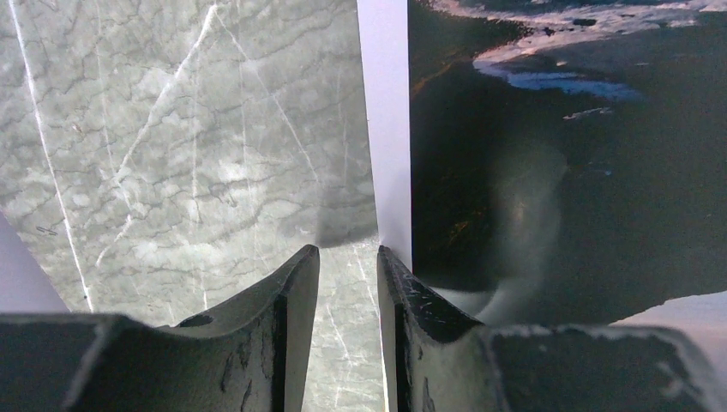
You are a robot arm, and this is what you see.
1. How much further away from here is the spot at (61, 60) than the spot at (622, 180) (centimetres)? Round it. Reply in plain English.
Approximately 3cm.
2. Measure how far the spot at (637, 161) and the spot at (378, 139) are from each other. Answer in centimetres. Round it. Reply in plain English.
Straight line: 8cm.
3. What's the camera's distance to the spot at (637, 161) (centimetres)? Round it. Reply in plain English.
11cm, roughly.
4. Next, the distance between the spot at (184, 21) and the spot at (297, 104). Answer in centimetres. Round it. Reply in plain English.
Looks like 5cm.
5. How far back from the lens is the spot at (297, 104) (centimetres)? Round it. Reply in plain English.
Maybe 13cm.
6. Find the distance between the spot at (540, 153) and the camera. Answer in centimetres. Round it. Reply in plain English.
Somewhere near 12cm.
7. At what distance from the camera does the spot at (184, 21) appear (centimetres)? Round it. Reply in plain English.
It's 13cm away.
